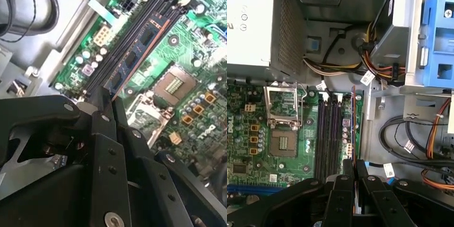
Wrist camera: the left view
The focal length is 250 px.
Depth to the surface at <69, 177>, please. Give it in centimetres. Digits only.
8.0

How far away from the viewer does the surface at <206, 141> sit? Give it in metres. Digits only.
0.342

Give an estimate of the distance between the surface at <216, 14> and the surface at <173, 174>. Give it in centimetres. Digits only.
21.3

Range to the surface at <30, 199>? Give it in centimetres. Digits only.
6.5

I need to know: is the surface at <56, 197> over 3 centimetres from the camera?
yes

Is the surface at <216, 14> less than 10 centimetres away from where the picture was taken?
no

